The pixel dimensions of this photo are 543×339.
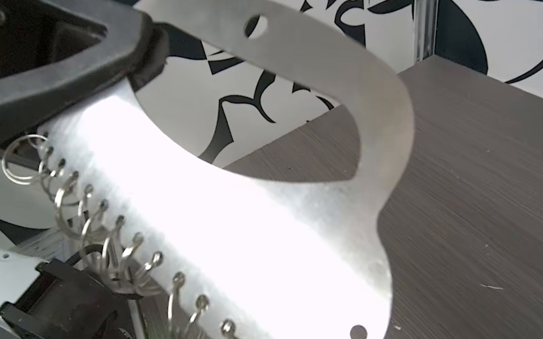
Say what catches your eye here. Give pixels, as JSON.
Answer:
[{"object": "split rings", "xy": [114, 244]}]

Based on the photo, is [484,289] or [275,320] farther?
[484,289]

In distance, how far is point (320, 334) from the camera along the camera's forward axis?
93 mm

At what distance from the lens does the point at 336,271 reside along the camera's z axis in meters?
0.095

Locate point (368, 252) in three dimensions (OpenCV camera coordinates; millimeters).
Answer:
(25, 20, 94)

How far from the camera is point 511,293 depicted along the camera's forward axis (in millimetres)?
404

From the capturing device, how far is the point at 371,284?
92mm

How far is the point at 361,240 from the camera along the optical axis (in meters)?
0.096

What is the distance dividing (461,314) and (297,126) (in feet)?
1.669

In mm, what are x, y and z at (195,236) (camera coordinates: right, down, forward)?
(-23, 19, 111)

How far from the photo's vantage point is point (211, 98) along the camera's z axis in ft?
2.330

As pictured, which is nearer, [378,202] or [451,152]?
[378,202]

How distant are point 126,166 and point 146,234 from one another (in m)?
0.025

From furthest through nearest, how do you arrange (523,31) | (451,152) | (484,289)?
(523,31) → (451,152) → (484,289)

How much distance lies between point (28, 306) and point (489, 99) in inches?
28.74

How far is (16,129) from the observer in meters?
0.144

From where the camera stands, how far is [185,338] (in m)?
0.105

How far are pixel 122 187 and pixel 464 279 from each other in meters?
0.424
